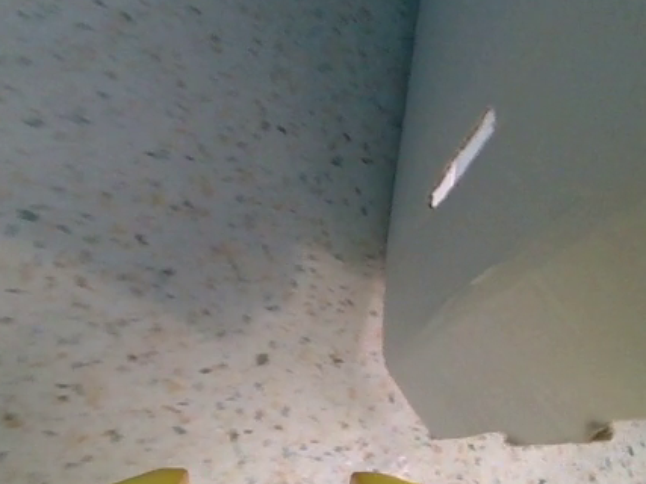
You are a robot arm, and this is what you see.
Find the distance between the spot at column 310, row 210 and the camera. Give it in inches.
7.4 in
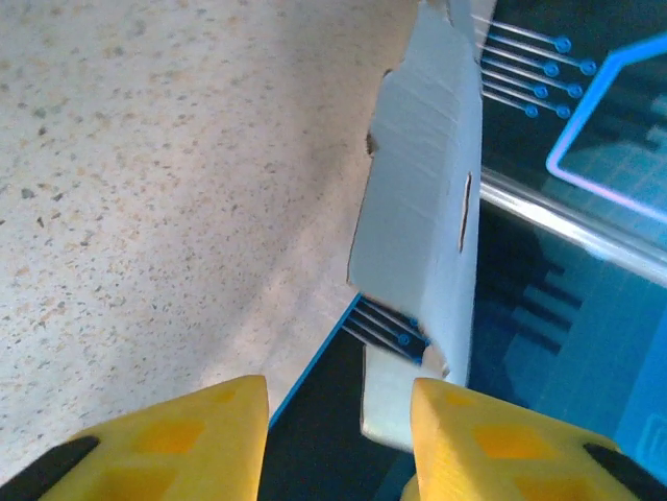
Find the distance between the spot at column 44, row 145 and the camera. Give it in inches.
5.0 in
